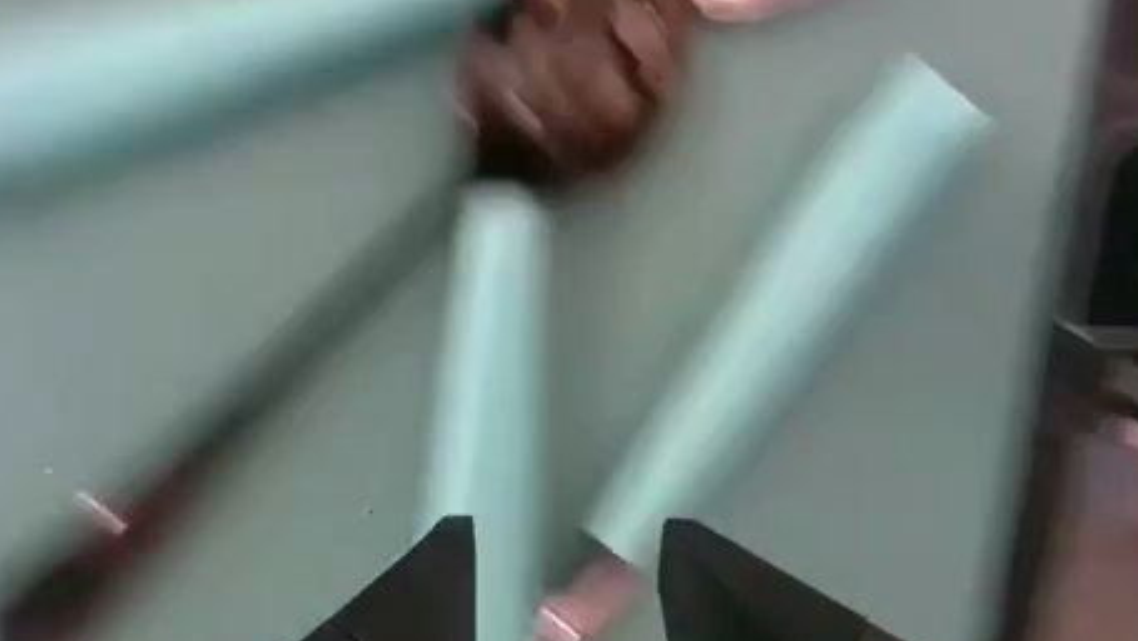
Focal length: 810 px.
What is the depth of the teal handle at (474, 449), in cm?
15.5
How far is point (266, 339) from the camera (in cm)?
14.7
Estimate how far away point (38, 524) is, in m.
0.143
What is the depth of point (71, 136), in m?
0.136
